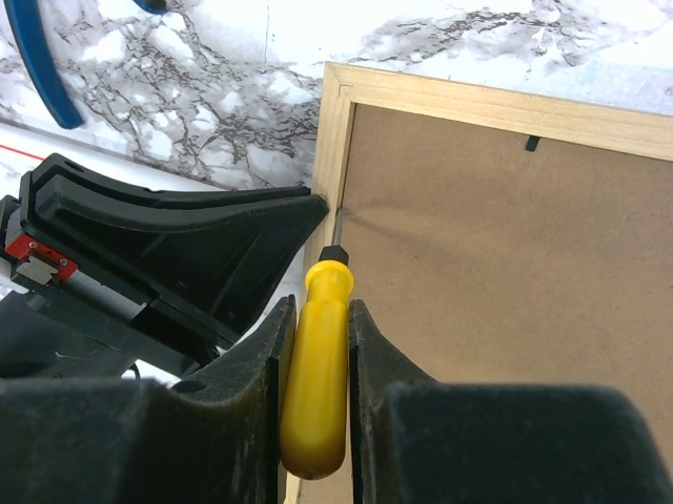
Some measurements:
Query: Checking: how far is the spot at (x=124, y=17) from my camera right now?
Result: 265 millimeters.
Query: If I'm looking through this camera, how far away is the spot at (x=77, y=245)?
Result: Somewhere near 148 millimeters.
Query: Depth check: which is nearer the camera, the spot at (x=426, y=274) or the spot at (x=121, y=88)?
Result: Should be the spot at (x=426, y=274).
